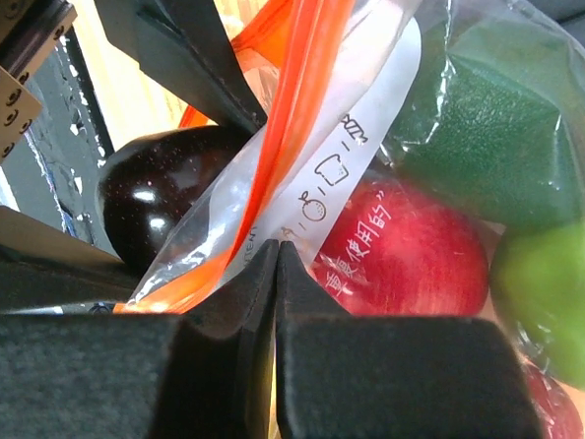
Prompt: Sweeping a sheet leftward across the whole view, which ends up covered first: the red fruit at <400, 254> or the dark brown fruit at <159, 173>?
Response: the red fruit

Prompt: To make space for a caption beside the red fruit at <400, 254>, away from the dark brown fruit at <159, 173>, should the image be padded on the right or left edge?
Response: right

